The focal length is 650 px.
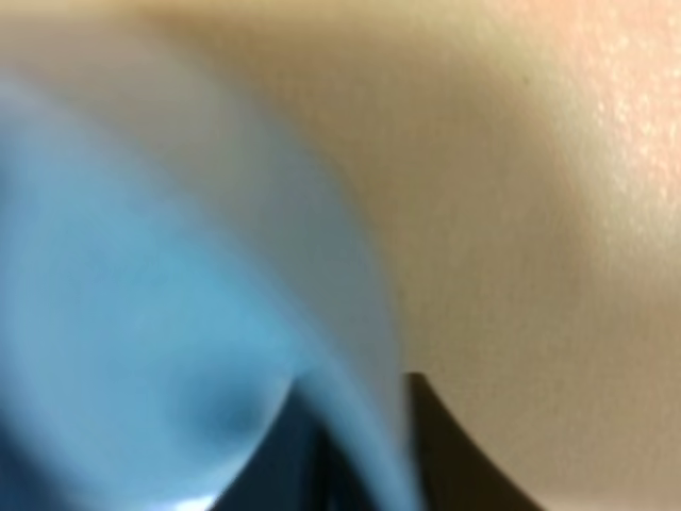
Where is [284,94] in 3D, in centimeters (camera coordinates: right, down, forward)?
(-1.0, -2.8, 11.1)

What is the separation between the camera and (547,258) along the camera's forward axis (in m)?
0.119

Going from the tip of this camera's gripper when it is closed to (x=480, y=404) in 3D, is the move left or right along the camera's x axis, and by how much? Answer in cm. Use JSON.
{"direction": "right", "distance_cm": 2.6}

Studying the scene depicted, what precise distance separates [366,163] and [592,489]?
8.7cm

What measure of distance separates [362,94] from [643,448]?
3.69 inches

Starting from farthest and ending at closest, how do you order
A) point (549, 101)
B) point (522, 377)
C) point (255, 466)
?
1. point (522, 377)
2. point (549, 101)
3. point (255, 466)

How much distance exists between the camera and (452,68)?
107 millimetres

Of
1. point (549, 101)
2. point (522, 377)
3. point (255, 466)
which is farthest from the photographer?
point (522, 377)

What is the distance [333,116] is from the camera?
0.111 metres

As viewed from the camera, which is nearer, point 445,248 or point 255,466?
point 255,466

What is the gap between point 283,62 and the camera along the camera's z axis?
10.9 centimetres

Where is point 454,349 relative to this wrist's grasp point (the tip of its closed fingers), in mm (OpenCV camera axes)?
(20, -11, 8)

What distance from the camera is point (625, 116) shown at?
10.8cm

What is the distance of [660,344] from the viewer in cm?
12.5

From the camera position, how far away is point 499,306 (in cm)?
12.4

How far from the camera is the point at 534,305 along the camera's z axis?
0.404 ft

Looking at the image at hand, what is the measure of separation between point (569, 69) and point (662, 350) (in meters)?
0.058

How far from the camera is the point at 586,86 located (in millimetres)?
107

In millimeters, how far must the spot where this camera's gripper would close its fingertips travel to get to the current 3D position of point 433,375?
20

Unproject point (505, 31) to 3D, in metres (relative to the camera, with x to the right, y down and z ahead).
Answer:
(0.026, -0.036, 0.104)

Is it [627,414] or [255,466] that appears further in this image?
[627,414]

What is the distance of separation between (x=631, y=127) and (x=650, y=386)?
5.3 centimetres

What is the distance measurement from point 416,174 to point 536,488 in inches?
2.99

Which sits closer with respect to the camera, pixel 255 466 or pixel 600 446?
pixel 255 466

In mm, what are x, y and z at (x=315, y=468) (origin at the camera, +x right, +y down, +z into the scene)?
(-4, 28, 87)
